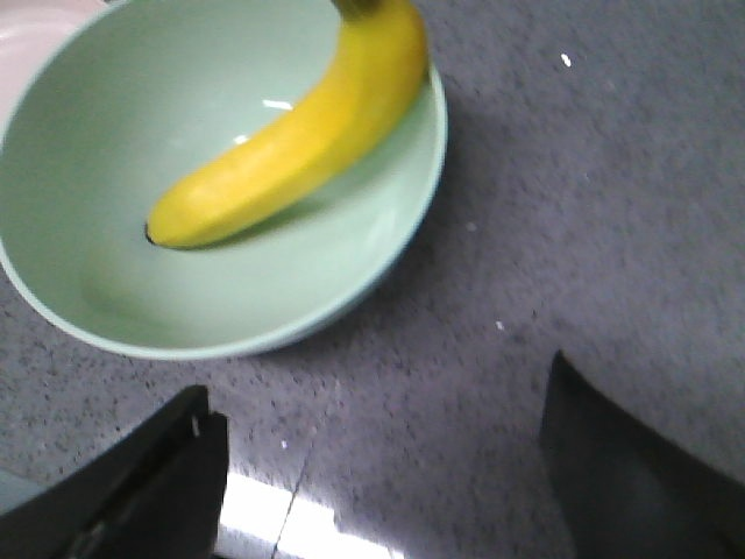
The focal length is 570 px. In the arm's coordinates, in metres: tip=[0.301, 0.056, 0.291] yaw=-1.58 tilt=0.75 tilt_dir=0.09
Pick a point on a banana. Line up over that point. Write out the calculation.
Banana: at (366, 92)
Where the gripper would land: (416, 467)
Error right in the image: about -0.011 m
Error up in the image: about 0.146 m
Image right, in the arm's axes = (cos(yaw), sin(yaw)) = (cos(-1.58), sin(-1.58)) = (-0.009, -1.000)
Image up, in the arm's axes = (-sin(yaw), cos(yaw)) = (1.000, -0.009)
Move = error right * image right + error up * image up = -0.011 * (-0.009, -1.000) + 0.146 * (1.000, -0.009) = (0.146, 0.010) m
New position = tip + move = (0.301, 0.056) + (0.146, 0.010) = (0.447, 0.066) m
Length of the move = sqrt(0.146^2 + 0.010^2) = 0.146 m
Already lined up (within 0.02 m)? 0.146 >= 0.02, so no
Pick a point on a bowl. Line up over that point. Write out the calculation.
Bowl: at (164, 82)
Where the gripper would land: (416, 467)
Error right in the image: about -0.124 m
Error up in the image: about 0.195 m
Image right, in the arm's axes = (cos(yaw), sin(yaw)) = (cos(-1.58), sin(-1.58)) = (-0.009, -1.000)
Image up, in the arm's axes = (-sin(yaw), cos(yaw)) = (1.000, -0.009)
Move = error right * image right + error up * image up = -0.124 * (-0.009, -1.000) + 0.195 * (1.000, -0.009) = (0.196, 0.122) m
New position = tip + move = (0.301, 0.056) + (0.196, 0.122) = (0.497, 0.178) m
Length of the move = sqrt(0.196^2 + 0.122^2) = 0.231 m
Already lined up (within 0.02 m)? 0.231 >= 0.02, so no
